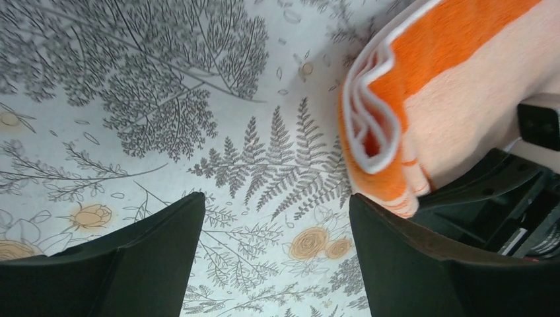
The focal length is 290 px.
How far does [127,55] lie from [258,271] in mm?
199

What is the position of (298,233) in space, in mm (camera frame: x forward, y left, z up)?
(251, -16, -64)

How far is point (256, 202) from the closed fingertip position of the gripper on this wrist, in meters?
0.069

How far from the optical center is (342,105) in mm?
175

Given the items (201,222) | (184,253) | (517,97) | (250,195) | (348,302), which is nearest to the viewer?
(184,253)

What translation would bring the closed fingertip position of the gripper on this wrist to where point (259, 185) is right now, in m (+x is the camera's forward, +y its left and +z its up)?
(0.060, 0.013, 0.002)

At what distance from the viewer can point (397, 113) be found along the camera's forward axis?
0.555 ft

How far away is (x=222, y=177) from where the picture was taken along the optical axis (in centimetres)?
19.4

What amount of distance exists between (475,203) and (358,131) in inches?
6.40

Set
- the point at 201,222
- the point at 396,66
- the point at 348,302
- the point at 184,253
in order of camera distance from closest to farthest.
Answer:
the point at 184,253 < the point at 201,222 < the point at 396,66 < the point at 348,302

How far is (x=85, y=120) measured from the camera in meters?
0.146

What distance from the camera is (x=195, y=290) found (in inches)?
9.31

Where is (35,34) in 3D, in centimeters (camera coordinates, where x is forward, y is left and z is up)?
(12.3, 10.7, 5.5)

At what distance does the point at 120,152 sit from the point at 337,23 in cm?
14.9

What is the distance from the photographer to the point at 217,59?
15.6cm

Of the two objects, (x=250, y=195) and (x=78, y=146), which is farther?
(x=250, y=195)

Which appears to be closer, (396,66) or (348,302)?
(396,66)

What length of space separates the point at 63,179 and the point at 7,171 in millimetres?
23

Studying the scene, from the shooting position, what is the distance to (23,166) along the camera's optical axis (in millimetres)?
145

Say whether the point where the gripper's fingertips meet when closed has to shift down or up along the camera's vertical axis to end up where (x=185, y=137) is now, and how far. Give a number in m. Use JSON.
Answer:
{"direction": "up", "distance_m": 0.034}

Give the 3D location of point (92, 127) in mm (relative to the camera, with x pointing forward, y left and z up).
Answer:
(148, 100, 17)

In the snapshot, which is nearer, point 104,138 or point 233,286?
point 104,138

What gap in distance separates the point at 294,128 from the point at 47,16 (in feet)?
0.459

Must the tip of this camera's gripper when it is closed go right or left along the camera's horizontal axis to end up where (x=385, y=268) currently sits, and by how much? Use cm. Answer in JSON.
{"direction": "right", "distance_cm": 3.9}

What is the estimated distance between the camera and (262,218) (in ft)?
0.743

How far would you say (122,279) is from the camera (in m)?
0.073

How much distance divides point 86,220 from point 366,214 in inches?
6.44
